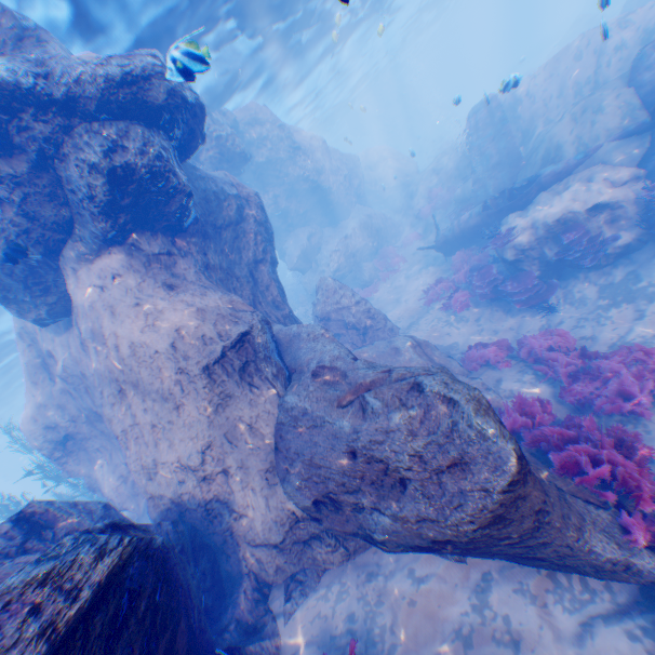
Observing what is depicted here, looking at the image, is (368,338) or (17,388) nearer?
(368,338)

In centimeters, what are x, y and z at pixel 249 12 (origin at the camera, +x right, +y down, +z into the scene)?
(-305, -1223, 1347)

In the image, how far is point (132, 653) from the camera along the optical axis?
3276mm

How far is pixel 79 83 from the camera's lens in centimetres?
622

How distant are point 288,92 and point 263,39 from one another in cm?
929

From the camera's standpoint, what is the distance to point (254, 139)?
20073 mm

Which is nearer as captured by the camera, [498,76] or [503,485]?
[503,485]

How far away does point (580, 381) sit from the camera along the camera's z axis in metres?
7.74

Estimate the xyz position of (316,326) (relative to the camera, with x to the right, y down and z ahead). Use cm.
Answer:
(-30, -1, 908)

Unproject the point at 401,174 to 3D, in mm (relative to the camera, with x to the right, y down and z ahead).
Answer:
(6672, -13797, 31327)

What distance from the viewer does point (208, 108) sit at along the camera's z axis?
15.8m

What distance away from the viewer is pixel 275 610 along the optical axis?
19.4ft

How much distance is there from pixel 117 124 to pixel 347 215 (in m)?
20.1

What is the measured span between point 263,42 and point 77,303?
15.5 metres

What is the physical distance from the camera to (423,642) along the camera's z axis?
4.61 metres

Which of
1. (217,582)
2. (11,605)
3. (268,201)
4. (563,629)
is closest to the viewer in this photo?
(11,605)

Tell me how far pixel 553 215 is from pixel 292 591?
12125 mm

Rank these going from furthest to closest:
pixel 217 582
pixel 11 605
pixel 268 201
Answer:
pixel 268 201 > pixel 217 582 > pixel 11 605

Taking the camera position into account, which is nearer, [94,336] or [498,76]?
[94,336]

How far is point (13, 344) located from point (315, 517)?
88.3 feet

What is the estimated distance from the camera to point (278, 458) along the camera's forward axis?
6413 mm

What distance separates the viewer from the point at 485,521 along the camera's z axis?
429cm

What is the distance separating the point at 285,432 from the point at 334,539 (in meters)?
2.06
